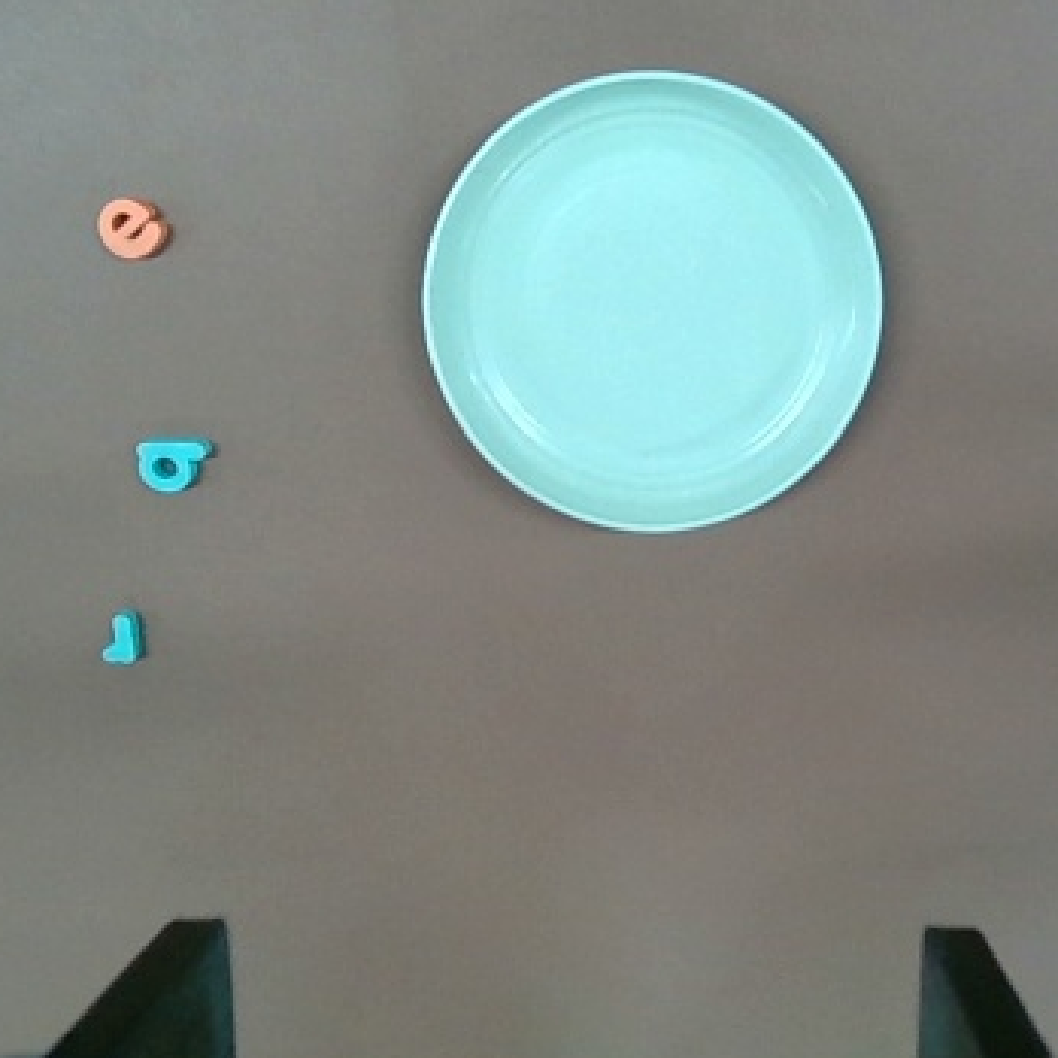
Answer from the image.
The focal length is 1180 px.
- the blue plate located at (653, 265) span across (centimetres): 19.8
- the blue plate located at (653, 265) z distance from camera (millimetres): 524
